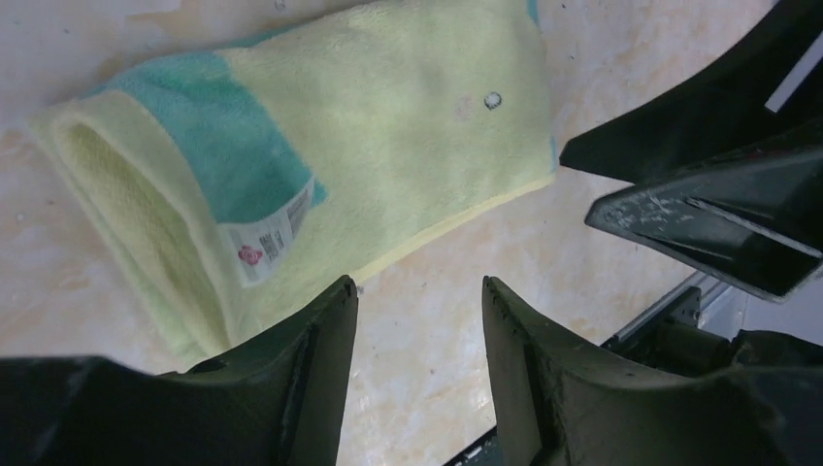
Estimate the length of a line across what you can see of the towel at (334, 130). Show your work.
Real size ≈ 24.7 cm
Opposite edges: (107, 244), (537, 29)
Apparent size = √((537 − 107)² + (244 − 29)²) = 481 px
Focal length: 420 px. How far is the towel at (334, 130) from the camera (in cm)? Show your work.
Distance from the camera = focal length × real size ÷ apparent size = 420 × 24.7 ÷ 481 = 21.6 cm
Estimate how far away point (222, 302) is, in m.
0.176
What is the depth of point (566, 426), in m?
0.064
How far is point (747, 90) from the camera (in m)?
0.185
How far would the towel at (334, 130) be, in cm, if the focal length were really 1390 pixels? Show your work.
Distance from the camera = focal length × real size ÷ apparent size = 1390 × 24.7 ÷ 481 = 71.4 cm
